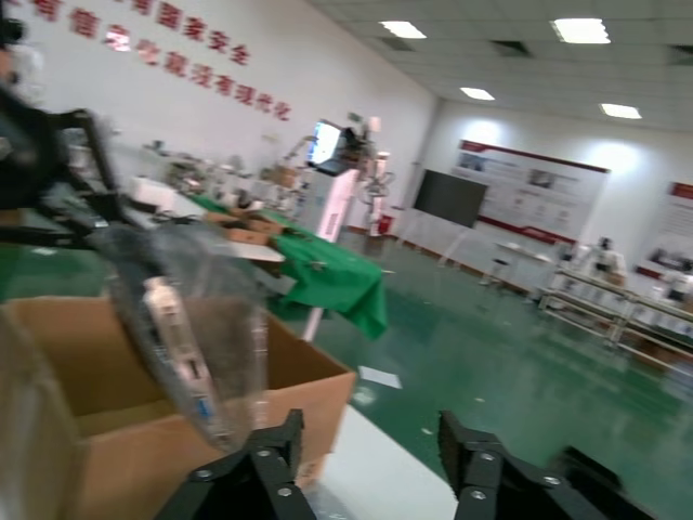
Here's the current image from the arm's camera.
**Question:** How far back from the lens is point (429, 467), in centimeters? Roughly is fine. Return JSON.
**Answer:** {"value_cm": 191}

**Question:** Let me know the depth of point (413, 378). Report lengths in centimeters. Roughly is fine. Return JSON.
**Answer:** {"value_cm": 281}

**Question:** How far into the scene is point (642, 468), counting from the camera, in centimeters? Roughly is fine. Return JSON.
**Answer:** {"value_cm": 261}

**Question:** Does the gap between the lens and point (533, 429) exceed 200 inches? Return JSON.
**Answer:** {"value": false}

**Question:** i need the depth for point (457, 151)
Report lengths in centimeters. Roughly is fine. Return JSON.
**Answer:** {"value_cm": 783}

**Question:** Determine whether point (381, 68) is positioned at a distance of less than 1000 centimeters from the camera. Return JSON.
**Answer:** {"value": true}

